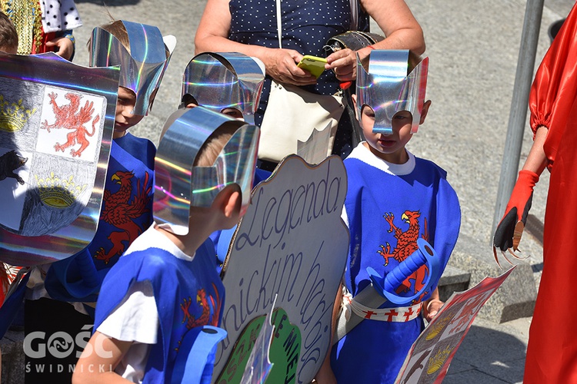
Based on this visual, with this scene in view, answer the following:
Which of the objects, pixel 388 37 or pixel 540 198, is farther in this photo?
pixel 540 198

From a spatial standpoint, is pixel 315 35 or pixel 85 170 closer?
pixel 85 170

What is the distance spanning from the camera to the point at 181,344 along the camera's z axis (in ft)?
11.2

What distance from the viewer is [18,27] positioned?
253 inches

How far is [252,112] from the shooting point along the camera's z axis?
18.2ft

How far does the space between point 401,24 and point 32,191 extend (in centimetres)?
247

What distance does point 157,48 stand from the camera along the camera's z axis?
518cm

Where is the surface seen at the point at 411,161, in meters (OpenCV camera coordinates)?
(0.40, -0.10, 5.45)

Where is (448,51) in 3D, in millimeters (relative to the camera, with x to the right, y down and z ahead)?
(1665, -1457, 17172)

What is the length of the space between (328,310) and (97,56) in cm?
105

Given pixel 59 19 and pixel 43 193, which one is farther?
pixel 59 19

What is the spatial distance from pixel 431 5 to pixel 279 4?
12.9 m

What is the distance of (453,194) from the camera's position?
18.1ft

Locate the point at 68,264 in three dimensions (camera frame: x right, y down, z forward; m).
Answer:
(-0.59, 0.20, 4.46)

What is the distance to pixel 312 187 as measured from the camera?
445cm

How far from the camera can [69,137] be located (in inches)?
178

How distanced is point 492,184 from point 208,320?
30.6 ft

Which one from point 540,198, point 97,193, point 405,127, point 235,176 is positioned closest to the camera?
point 235,176

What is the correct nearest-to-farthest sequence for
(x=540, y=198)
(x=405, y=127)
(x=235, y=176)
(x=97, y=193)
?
(x=235, y=176) → (x=97, y=193) → (x=405, y=127) → (x=540, y=198)

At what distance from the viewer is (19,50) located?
6441 millimetres

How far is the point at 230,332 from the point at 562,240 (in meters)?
2.01

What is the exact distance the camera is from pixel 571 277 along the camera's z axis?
5.59 meters

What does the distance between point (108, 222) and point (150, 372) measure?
1508 mm
